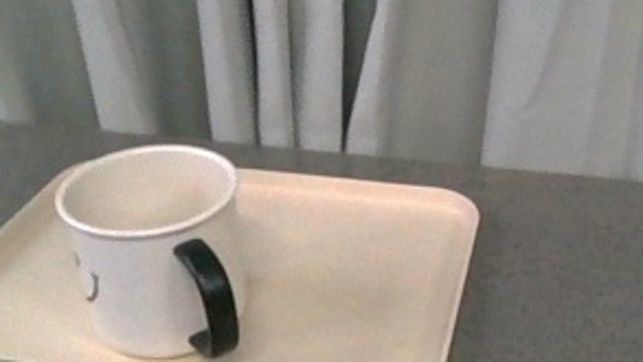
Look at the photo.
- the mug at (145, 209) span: 4.7 inches.
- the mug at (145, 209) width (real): 3.2 inches.
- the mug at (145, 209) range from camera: 19.8 inches.
